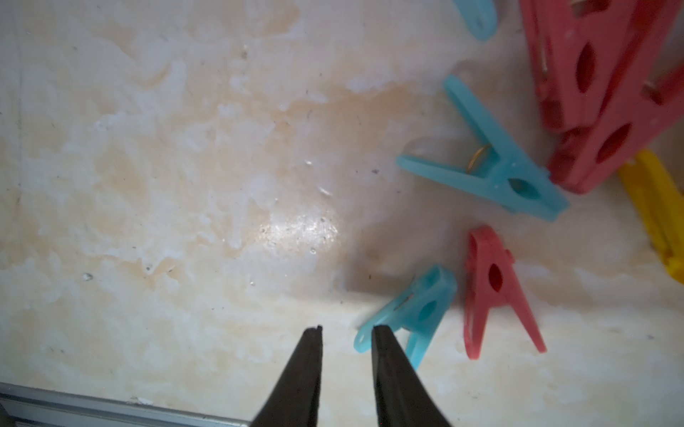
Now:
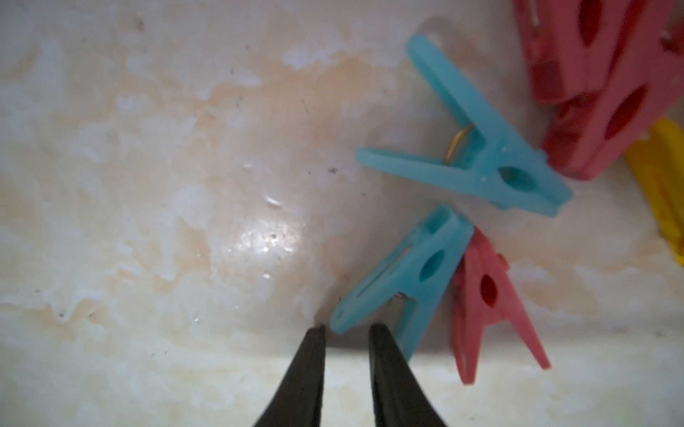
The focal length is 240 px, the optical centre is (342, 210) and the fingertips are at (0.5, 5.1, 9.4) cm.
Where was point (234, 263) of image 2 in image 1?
[288, 239]
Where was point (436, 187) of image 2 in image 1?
[458, 190]
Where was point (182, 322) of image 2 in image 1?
[240, 284]
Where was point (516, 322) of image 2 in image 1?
[517, 307]
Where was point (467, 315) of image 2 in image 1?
[476, 297]
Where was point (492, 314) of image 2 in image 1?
[498, 298]
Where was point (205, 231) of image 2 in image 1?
[270, 211]
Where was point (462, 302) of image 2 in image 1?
[473, 285]
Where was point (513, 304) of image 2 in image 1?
[516, 291]
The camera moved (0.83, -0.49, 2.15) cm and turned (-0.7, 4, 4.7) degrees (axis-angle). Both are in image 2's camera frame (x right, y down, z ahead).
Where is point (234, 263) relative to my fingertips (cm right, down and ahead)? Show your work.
Match in image 1: (288, 239)
Lens distortion: small
Without the rotation = (288, 239) rotated by (0.7, -4, -4.7) degrees = (273, 242)
Disparity in x = 273 - 234 = 39 px
Pixels from centre = 273 - 342 = -69 px
Depth = (focal length * move right - pixels from centre * move ahead) / disparity = (240 * 0.83 - (-69) * 2.15) / 39 = (199.2 - (-148.35)) / 39 = 347.55 / 39 = 8.9 cm
Right of the camera ~ -4.0 cm
Down from the camera ~ 1.8 cm
Offset = (right, down, depth) - fingertips = (-4.0, 1.8, 8.9) - (0.5, 5.1, 9.4) = (-4.5, -3.3, -0.5) cm
Is that point where the fingertips would close? no
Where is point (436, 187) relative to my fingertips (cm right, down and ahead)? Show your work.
Match in image 1: (458, 190)
Lens distortion: small
Without the rotation = (458, 190) rotated by (0.7, -4, -4.7) degrees = (436, 179)
Disparity in y = 179 - 187 = -8 px, too small to triangulate
Depth by eye ~ 7.6 cm
Right of the camera = (x - centre x) * depth / focal length = (436 - 342) * 7.6 / 240 = 3.0 cm
Down from the camera = (y - centre y) * depth / focal length = (187 - 210) * 7.6 / 240 = -0.7 cm
Offset = (right, down, depth) - fingertips = (3.0, -0.7, 7.6) - (0.5, 5.1, 9.4) = (2.5, -5.8, -1.8) cm
Is that point where the fingertips would close? no
